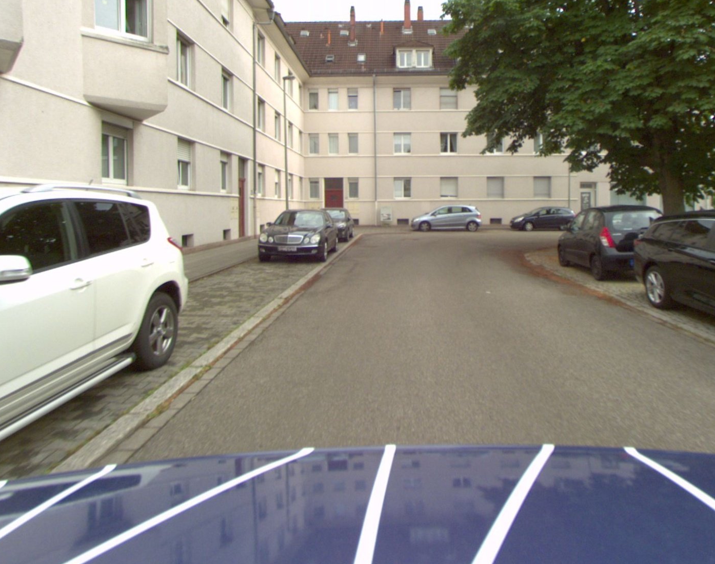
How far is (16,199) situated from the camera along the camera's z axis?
7840 mm

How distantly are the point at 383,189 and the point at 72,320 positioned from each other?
93.2 ft

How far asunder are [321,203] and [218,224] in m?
15.7

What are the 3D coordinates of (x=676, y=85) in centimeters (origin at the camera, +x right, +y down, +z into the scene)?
(784, -473, 1028)

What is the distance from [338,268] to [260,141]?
10649 mm

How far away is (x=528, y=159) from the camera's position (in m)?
29.6

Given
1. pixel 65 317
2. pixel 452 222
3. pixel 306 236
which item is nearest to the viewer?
pixel 65 317

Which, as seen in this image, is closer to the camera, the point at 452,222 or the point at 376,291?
the point at 376,291

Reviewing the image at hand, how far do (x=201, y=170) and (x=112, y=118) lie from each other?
4.69 meters

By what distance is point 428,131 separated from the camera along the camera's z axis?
29.9 meters

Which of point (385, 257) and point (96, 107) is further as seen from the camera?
point (385, 257)

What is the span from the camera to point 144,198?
37.9 feet

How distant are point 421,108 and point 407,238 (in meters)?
12.5

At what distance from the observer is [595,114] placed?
1149 cm

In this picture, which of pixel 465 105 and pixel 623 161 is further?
pixel 465 105

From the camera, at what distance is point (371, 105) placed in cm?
3000

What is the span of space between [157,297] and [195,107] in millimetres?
11244

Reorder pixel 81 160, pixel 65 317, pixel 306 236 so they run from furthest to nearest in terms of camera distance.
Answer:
pixel 306 236
pixel 81 160
pixel 65 317

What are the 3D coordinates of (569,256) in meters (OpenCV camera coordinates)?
(5.17, -0.59, 10.94)

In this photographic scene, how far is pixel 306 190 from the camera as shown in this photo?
3133 cm

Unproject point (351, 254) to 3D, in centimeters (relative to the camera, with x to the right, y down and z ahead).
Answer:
(-13, -97, 1606)

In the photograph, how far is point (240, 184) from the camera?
18.8 m

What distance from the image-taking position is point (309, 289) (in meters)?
9.79
